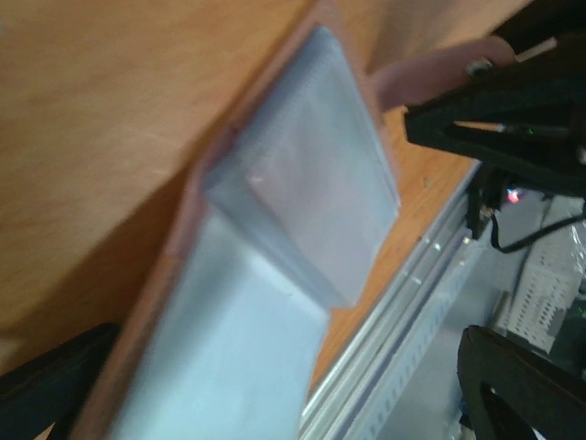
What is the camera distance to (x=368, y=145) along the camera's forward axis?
0.14m

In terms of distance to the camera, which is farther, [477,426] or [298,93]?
[298,93]

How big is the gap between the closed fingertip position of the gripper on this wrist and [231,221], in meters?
0.04

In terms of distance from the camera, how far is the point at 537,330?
69.5cm

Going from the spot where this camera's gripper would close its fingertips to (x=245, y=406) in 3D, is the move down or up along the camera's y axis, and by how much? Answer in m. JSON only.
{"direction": "down", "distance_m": 0.028}

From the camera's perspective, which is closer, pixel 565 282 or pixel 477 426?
pixel 477 426

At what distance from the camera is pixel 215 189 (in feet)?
0.32

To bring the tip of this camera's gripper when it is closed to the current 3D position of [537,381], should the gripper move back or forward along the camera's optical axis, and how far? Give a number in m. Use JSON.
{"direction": "back", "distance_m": 0.031}

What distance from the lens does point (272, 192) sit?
105 mm

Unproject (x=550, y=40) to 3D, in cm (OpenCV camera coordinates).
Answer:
(9.6, -6.5, 13.1)

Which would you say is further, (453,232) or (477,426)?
(453,232)

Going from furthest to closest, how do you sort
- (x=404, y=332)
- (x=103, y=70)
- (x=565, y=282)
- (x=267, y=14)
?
(x=565, y=282) > (x=404, y=332) > (x=267, y=14) > (x=103, y=70)

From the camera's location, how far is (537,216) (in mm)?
649

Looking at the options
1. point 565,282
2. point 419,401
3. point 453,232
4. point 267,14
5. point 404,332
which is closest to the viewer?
point 267,14

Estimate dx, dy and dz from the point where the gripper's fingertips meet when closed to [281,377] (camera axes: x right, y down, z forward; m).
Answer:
(-0.004, 0.024, 0.035)

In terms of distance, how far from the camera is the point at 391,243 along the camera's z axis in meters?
0.22

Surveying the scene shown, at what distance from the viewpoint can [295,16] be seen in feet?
0.37

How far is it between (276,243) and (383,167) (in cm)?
6.9

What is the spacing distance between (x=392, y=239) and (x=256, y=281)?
0.13 meters

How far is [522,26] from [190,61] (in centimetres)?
12.1

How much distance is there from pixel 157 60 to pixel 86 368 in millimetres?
71

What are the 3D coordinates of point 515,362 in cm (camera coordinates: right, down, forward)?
(4.5, 2.9, 7.1)

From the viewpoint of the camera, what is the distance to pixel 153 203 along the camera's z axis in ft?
0.31

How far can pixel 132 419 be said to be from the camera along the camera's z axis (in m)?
0.08

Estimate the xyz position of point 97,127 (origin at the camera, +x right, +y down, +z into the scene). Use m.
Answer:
(-0.043, -0.020, 0.079)
